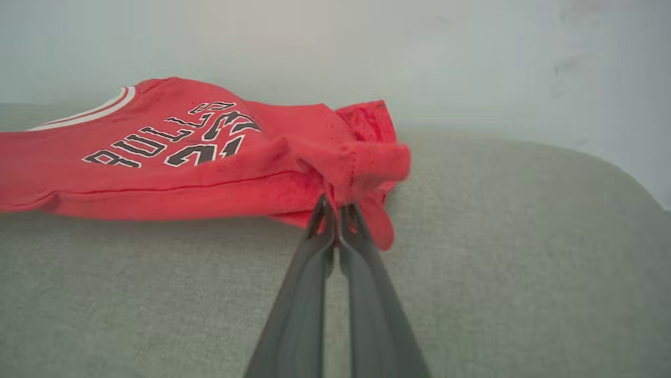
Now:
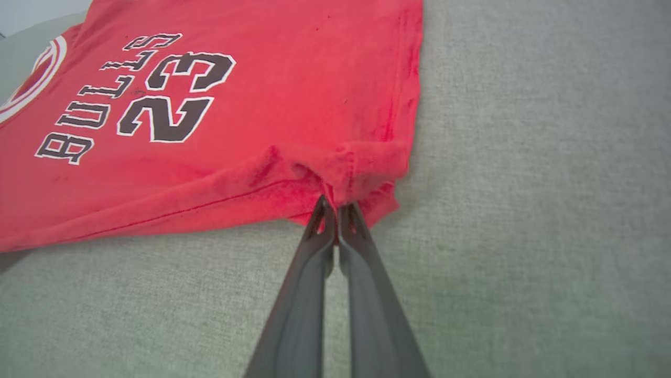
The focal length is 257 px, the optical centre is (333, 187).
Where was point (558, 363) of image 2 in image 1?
out of view
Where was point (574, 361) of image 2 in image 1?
out of view
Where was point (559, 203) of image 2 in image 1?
out of view
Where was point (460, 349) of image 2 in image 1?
out of view
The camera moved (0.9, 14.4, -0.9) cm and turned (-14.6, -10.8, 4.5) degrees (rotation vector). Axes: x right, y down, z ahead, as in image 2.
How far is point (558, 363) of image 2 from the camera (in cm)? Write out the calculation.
Match in image 1: out of view, so can't triangulate
Depth ≈ 10.2 cm
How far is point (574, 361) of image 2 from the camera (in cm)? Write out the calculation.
Match in image 1: out of view, so can't triangulate
Depth ≈ 10.1 cm
